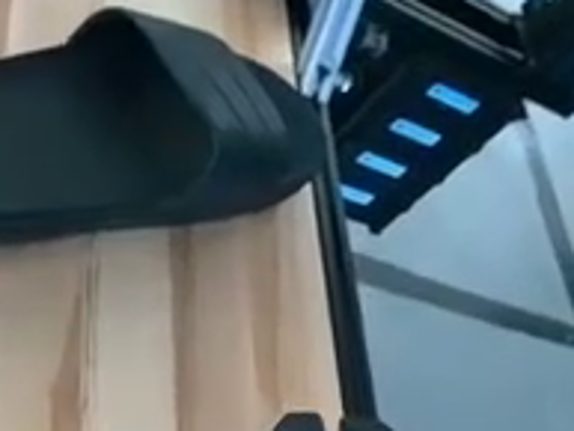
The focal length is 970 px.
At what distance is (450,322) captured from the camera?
2.011m

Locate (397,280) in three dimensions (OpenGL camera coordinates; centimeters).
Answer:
(22.4, -13.7, -197.6)

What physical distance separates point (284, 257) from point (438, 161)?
33.7 cm

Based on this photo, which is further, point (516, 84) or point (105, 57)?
point (516, 84)

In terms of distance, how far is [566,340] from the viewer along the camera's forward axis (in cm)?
223.9

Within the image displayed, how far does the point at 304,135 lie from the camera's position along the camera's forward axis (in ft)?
1.669

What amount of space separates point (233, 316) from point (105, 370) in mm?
84

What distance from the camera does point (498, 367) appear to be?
2025 millimetres

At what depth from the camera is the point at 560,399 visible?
2.097m

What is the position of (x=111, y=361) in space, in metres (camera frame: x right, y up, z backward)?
(-0.077, -0.064, -0.416)

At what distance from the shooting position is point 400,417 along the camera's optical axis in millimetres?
1748

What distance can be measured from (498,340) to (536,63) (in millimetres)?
1359

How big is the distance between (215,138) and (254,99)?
0.056 metres

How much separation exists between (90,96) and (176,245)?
8.3 centimetres

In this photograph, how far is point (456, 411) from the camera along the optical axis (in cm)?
185.4

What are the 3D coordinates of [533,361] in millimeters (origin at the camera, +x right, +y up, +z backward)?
(542, -323, -2116)

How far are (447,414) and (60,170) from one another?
1527 millimetres

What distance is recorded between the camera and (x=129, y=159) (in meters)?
0.447

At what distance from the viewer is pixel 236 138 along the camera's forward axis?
44.8 cm
